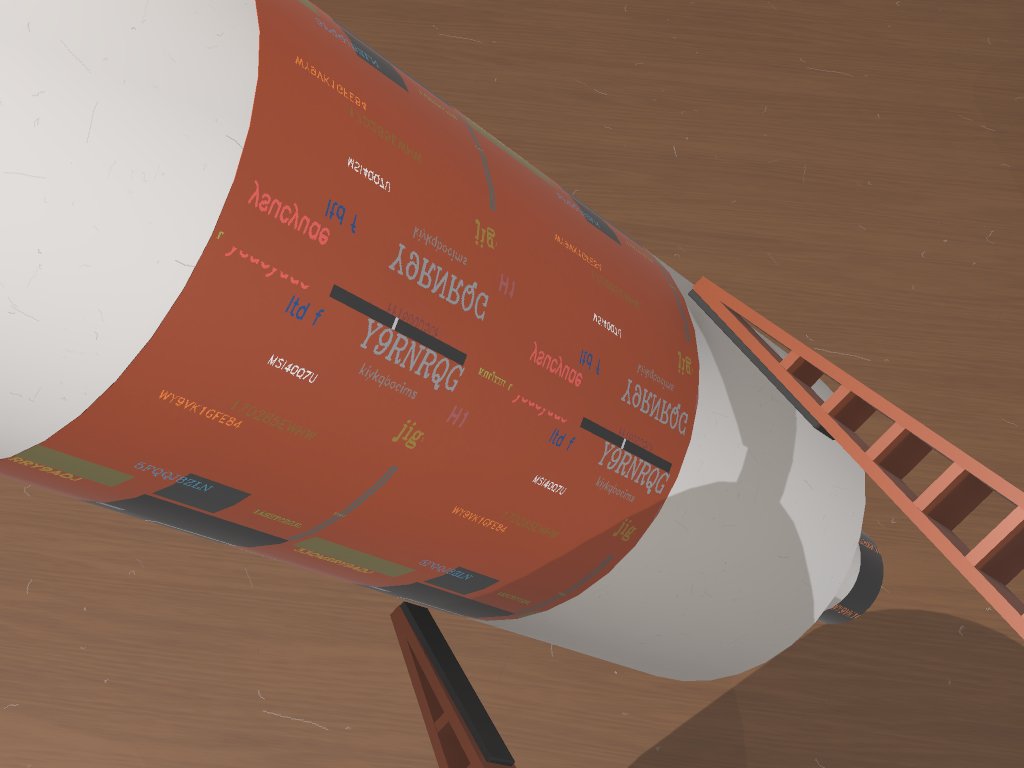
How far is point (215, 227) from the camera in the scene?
172 mm

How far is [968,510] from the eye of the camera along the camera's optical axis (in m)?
0.224

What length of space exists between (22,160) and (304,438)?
0.200 ft

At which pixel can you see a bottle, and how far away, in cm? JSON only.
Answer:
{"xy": [387, 347], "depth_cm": 19.7}

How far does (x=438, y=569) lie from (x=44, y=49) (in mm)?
119

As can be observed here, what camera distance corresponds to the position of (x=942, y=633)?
1.637ft

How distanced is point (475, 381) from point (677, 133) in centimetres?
48.9

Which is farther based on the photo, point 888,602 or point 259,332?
point 888,602

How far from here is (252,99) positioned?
0.175 metres

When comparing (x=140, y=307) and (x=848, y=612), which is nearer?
(x=140, y=307)

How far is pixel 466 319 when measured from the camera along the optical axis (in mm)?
207

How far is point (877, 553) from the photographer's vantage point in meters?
0.390

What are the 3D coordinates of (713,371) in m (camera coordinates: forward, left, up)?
(0.265, -0.040, 0.002)

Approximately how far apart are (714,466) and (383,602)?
0.263 metres

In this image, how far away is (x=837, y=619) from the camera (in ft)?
1.274

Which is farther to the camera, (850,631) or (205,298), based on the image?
(850,631)

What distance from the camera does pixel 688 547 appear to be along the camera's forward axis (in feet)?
0.875

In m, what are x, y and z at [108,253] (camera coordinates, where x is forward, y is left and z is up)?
(0.163, 0.049, 0.016)
